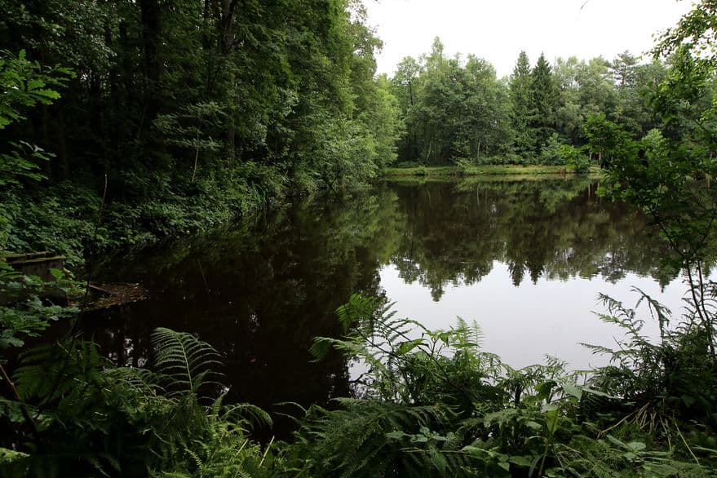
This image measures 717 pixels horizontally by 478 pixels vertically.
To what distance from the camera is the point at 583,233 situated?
12.6 meters

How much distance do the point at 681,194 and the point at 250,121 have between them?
47.9 ft

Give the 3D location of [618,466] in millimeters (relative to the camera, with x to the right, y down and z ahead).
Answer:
(1228, 1073, 1745)

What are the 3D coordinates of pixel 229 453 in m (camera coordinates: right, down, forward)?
(-0.54, 0.93, 1.81)

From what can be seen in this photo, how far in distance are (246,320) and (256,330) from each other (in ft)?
1.42

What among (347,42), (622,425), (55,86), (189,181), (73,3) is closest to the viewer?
(622,425)

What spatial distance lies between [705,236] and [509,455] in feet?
9.18

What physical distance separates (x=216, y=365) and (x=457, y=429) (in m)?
3.51

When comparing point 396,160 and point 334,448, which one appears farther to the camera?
point 396,160

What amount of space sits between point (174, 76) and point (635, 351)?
42.8 feet

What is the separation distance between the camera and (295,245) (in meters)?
11.3

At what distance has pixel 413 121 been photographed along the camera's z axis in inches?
2065

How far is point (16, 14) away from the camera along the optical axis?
7.68 meters

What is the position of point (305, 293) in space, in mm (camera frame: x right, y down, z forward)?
(-914, 982, 7401)

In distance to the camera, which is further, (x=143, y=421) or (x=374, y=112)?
(x=374, y=112)

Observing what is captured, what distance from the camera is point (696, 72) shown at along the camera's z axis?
5.33m

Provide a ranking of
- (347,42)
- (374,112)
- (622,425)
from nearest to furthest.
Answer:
(622,425) → (347,42) → (374,112)

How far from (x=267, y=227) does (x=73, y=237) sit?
6004 millimetres

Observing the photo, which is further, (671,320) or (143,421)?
(671,320)

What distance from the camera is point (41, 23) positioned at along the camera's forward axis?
7.72 meters

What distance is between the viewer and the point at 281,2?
1244 cm

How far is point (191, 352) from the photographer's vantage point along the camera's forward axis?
2379mm

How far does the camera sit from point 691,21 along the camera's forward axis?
17.3ft
